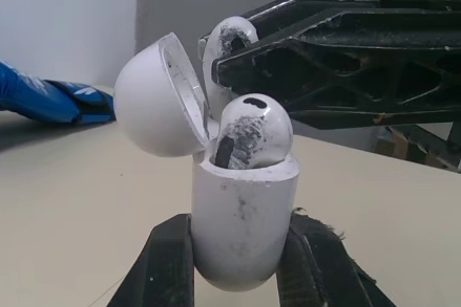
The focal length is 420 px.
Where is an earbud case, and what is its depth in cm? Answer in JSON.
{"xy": [245, 213], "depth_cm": 7.3}
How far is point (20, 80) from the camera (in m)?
0.484
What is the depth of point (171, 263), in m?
0.072
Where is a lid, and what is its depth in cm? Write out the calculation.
Location: (159, 97)
Edge pixels: (137, 54), (181, 155)
Size in pixels = sqrt((181 - 137)^2 + (155 - 54)^2) = 110 px
Actual size: about 2.1 cm
Distance from the camera = focal length * actual size / size in pixels = 420 * 2.1 / 110 = 8.0 cm
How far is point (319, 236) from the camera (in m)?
0.076
